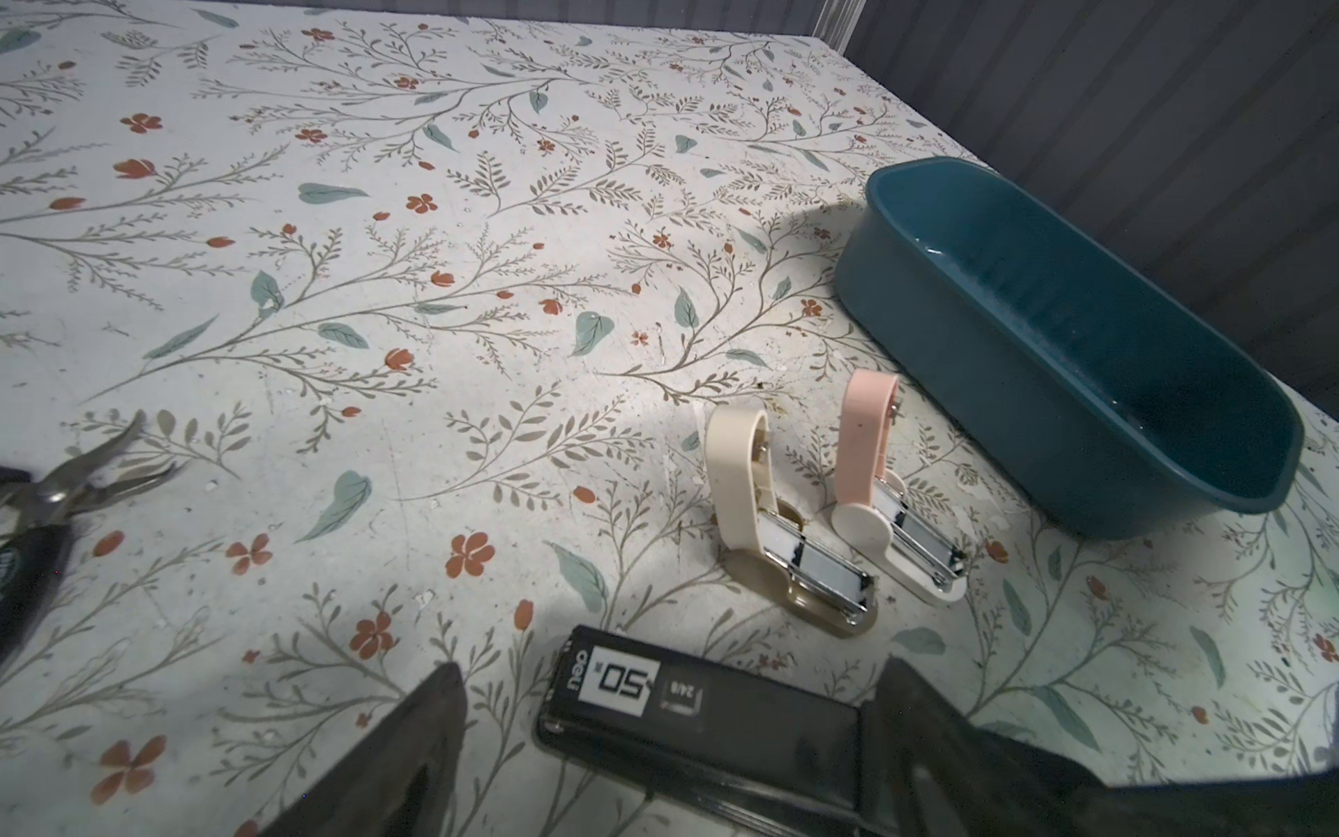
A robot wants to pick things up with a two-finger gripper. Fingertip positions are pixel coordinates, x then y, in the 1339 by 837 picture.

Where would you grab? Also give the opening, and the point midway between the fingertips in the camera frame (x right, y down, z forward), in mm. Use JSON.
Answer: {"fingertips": [[657, 455], [854, 540]], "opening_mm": 76, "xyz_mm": [30, 27, 168]}

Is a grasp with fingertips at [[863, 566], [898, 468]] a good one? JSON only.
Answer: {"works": true}

